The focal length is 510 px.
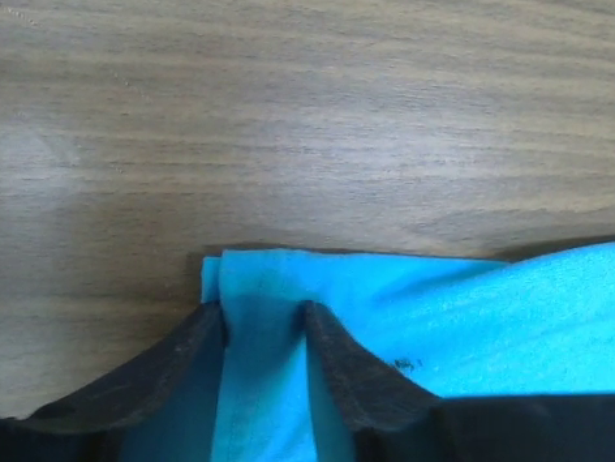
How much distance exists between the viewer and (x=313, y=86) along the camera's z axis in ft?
0.490

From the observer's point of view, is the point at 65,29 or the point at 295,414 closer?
the point at 65,29

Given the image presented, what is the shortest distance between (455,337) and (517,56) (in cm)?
9.4

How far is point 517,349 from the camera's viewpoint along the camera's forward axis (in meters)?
0.184

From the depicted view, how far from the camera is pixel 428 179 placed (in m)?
0.167

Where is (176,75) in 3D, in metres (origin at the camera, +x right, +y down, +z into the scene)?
(-0.035, -0.041, 0.136)

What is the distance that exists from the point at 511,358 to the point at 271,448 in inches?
3.61

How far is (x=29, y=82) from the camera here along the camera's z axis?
0.125 m

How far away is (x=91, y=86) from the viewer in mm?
130

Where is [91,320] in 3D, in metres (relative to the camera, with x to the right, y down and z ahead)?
(-0.061, 0.025, 0.139)

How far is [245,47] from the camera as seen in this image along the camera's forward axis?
0.463 ft

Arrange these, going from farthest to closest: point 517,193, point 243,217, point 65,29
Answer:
point 517,193 → point 243,217 → point 65,29

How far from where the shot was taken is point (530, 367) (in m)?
0.189

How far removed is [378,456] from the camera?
0.151ft

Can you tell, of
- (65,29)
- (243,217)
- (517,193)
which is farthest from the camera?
(517,193)

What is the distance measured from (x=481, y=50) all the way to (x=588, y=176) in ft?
0.210

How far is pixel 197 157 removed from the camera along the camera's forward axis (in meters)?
0.142

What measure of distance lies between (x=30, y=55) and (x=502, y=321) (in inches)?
6.47

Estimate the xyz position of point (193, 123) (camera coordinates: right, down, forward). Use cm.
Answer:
(-3.1, -2.9, 14.0)

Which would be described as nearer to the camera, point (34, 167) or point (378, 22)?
point (34, 167)

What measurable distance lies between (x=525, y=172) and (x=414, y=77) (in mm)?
54

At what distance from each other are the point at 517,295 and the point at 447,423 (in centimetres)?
15.7

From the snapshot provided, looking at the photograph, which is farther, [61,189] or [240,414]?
[240,414]
